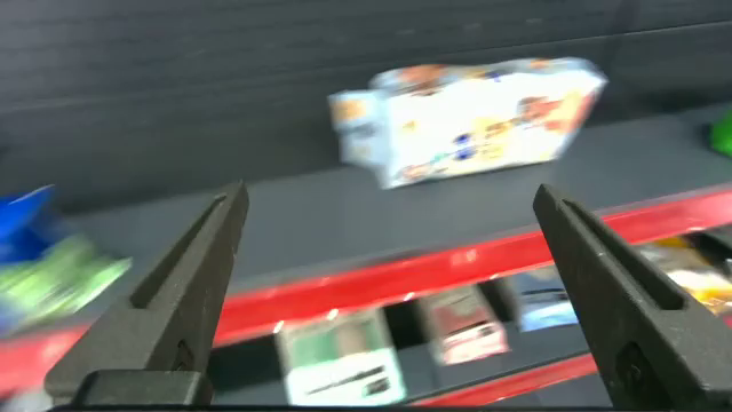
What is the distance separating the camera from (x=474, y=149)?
0.38m

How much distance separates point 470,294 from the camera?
0.74 metres

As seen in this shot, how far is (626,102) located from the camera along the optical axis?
53.3cm

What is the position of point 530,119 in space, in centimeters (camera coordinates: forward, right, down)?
(37.4, 16.8, -9.2)

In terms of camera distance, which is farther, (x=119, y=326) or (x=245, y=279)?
(x=245, y=279)

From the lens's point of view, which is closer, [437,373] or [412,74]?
[412,74]

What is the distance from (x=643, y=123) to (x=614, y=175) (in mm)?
144

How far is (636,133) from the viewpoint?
0.47 m

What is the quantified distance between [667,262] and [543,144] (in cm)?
56.2

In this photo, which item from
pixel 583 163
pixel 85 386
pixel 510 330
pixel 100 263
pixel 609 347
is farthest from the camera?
pixel 510 330

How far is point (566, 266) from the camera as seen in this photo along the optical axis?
11.3 centimetres

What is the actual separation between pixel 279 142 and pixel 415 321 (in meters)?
0.45

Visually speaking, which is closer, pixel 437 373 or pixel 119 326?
pixel 119 326

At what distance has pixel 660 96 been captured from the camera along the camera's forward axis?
1.776 ft

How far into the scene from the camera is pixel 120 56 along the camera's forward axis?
0.47m

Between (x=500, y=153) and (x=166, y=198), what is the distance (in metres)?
0.38

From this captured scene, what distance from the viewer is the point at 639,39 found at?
618 mm

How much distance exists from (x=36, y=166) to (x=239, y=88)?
28.6 cm

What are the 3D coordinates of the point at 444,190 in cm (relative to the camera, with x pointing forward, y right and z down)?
(40.4, 8.8, -2.2)

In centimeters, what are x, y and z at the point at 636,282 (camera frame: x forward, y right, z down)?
(8.9, 6.6, 1.7)

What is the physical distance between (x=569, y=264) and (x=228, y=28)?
0.51 m

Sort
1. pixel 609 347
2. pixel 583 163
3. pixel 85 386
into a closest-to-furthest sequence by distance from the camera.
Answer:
pixel 85 386
pixel 609 347
pixel 583 163

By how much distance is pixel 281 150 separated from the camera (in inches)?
19.38
